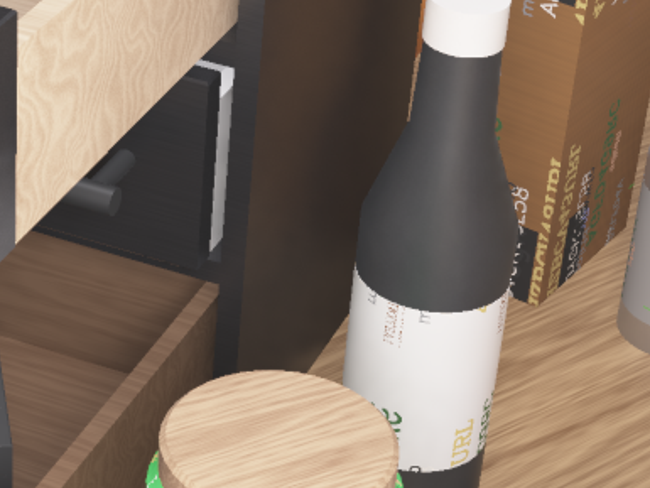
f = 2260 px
The image puts the box at pixel column 574, row 56 at a depth of 98.8 centimeters.
The distance from the spot at pixel column 105, row 340 to the box at pixel column 574, row 56 is 23.8 centimeters.
Looking at the spot at pixel column 343, row 318 and the spot at pixel column 473, row 245, the camera sits closer to the spot at pixel column 473, row 245.
Looking through the camera, the spot at pixel column 404, row 34 is about 100.3 centimeters away.
From where the picture was taken, the spot at pixel column 639, row 350 is about 103.6 centimeters away.
From where the picture was taken, the spot at pixel column 105, row 340 is about 96.1 centimeters away.
